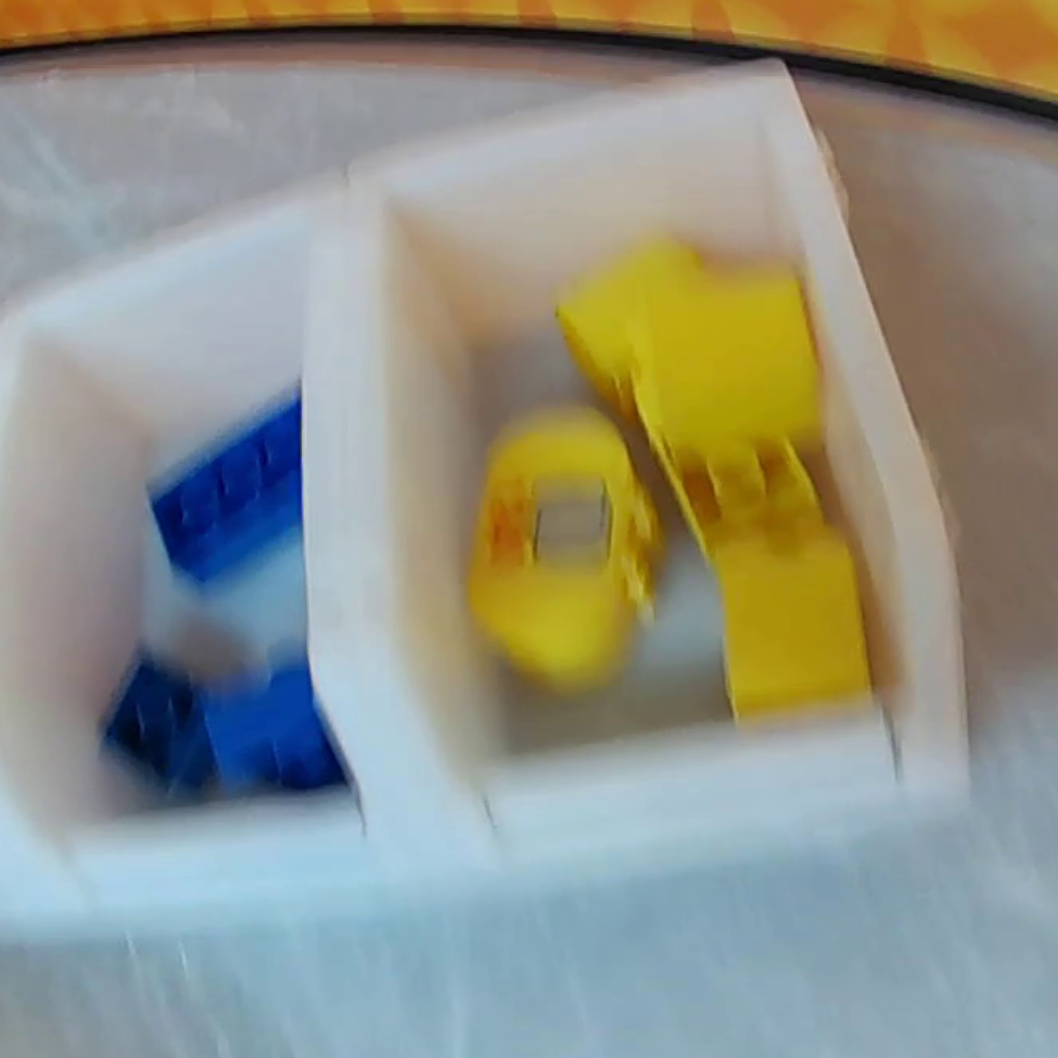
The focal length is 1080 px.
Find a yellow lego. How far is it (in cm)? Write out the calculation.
Position in the image: (561, 579)
Endpoints: (543, 684), (589, 408)
Size in pixels = √((589 − 543)² + (684 − 408)²) = 280 px
True size ≈ 7.2 cm
Distance from the camera = focal length × true size / size in pixels = 1080 × 7.2 / 280 = 27.8 cm
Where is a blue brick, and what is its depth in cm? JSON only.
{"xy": [159, 720], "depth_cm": 28.4}
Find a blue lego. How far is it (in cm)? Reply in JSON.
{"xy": [237, 499], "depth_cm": 30.9}
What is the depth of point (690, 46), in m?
0.376
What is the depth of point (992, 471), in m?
0.285
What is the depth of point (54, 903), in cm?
25.5
